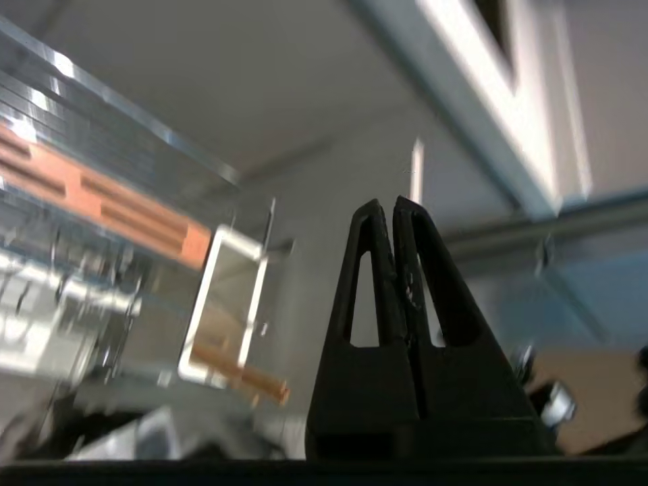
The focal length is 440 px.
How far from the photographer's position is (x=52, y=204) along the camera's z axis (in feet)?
1.194

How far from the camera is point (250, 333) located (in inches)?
19.75

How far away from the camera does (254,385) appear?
45.8 cm

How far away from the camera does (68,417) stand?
79.3 cm
